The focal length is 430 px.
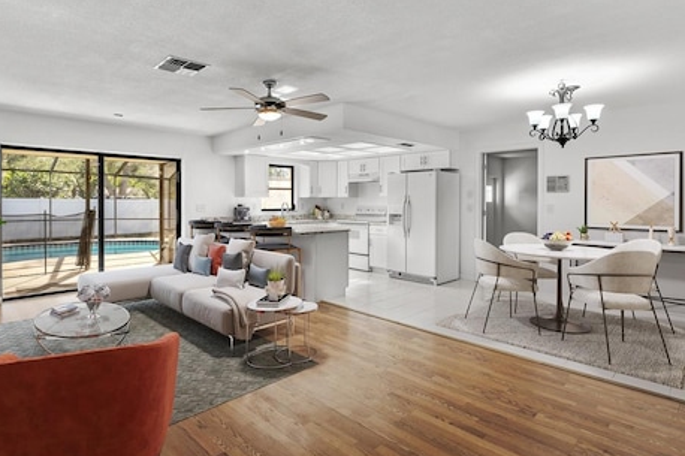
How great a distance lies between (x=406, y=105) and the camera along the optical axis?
5104 mm

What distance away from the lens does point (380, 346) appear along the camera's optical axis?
3.96m

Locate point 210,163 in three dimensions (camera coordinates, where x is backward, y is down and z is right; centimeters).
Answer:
(-721, -113, -233)

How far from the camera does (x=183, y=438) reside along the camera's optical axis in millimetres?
2407

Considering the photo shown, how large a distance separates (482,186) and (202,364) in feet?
16.8

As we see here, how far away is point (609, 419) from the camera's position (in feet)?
9.26

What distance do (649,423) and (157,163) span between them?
665cm

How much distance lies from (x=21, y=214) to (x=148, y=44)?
4063 mm

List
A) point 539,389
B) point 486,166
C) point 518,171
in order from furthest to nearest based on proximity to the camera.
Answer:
point 518,171
point 486,166
point 539,389

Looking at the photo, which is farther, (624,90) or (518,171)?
(518,171)

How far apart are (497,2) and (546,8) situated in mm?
330

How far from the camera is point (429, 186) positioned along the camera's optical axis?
264 inches

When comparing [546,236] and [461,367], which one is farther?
[546,236]

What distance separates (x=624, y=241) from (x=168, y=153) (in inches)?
256

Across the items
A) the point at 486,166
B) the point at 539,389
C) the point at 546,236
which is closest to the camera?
the point at 539,389

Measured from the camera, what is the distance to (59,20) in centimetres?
253

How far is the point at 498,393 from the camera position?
10.2ft

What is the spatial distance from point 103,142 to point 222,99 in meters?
2.48

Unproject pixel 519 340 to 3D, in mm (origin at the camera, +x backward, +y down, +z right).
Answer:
(-4148, 1019, 1607)

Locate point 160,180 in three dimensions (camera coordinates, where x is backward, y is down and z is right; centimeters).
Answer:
(-686, -81, -307)

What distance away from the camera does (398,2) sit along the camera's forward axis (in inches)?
97.4

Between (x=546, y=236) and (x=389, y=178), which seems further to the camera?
(x=389, y=178)

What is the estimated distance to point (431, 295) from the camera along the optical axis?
602 cm
